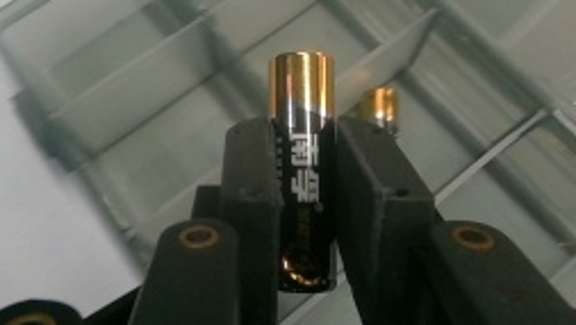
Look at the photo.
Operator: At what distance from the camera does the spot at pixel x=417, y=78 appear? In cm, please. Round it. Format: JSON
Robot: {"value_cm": 20}
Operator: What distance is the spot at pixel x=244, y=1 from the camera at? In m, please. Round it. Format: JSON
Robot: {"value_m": 0.18}
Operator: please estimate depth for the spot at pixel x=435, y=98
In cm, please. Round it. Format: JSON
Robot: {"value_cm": 20}
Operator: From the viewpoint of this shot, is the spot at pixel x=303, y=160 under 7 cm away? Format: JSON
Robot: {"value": false}
